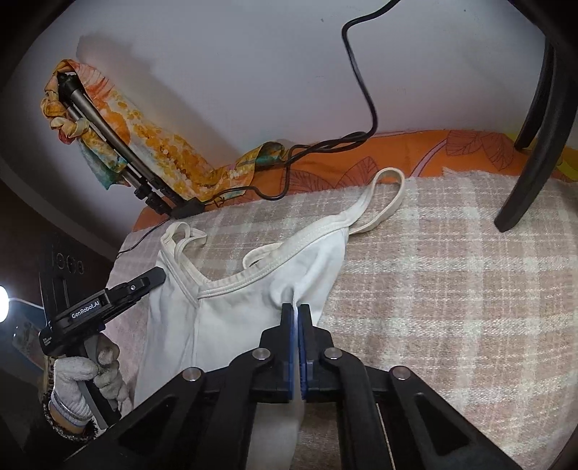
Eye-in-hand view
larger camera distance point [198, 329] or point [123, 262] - point [123, 262]
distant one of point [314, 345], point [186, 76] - point [186, 76]
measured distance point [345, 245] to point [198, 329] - 12.1cm
